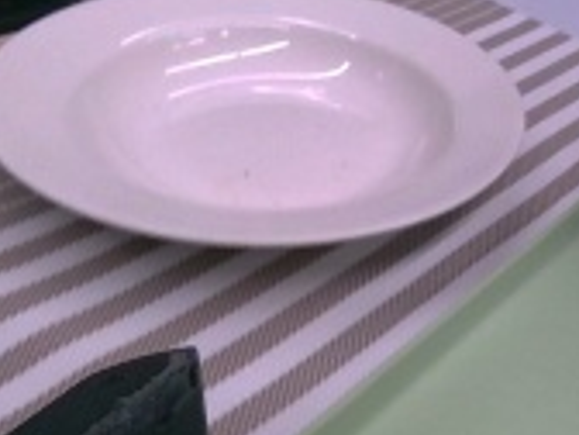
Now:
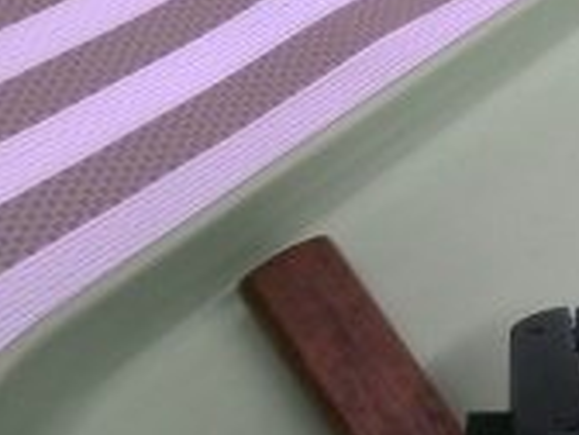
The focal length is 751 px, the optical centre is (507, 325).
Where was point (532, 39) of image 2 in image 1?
[341, 432]
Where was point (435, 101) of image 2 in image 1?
out of view
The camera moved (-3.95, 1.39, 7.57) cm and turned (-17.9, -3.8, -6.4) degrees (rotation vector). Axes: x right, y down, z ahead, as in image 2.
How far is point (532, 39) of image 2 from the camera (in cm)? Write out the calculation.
Same point in image 1: (341, 432)
Lens distortion: small
Without the rotation = (341, 432) rotated by (17.9, 3.8, 6.4) degrees = (394, 179)
Parallax in y = 179 - 39 = 140 px
Pixels from centre = 179 - 325 = -146 px
Depth = (focal length * move down - pixels from centre * move ahead) / parallax = (751 * 1.39 - (-146) * 7.57) / 140 = (1043.89 - (-1105.22)) / 140 = 2149.11 / 140 = 15.4 cm
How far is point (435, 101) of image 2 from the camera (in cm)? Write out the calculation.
Same point in image 1: out of view, so can't triangulate
Depth by eye: about 13.9 cm
